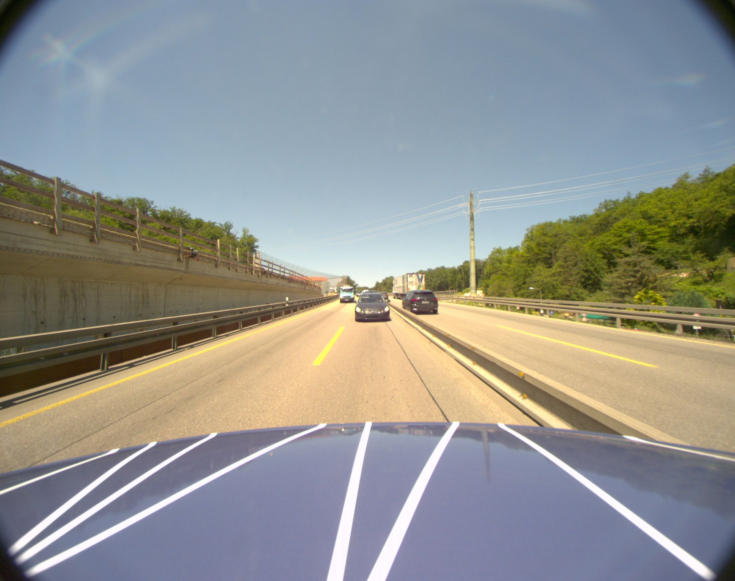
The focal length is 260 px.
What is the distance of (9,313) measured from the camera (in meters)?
7.47

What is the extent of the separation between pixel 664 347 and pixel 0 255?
17.6m

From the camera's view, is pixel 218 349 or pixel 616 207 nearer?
pixel 218 349

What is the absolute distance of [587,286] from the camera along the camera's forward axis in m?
60.3

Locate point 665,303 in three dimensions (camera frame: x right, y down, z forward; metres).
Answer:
(32.77, 1.07, 28.50)

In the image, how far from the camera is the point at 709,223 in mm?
48048

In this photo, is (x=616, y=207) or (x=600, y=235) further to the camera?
(x=616, y=207)

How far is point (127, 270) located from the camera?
33.2 feet

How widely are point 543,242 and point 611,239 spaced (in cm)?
1488

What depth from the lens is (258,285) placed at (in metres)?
23.4

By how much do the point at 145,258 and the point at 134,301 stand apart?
2.21m

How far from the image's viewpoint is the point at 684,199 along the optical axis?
188 ft

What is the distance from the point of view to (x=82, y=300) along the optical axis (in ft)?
30.9

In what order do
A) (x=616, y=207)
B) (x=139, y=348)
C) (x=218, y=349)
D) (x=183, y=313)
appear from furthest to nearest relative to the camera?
(x=616, y=207) > (x=183, y=313) > (x=218, y=349) > (x=139, y=348)

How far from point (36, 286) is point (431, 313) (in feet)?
49.7

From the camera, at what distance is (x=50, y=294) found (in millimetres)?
8445

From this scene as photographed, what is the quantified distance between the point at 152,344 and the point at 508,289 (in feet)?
268

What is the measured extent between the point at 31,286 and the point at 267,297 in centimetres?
2001

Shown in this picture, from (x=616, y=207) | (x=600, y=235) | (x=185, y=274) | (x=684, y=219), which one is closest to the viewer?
(x=185, y=274)

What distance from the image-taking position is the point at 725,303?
31.5m

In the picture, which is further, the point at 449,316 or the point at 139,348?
the point at 449,316

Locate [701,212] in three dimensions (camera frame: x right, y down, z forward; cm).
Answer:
(6651, -1622, 5161)

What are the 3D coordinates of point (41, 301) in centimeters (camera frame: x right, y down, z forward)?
(-1041, 25, 820)
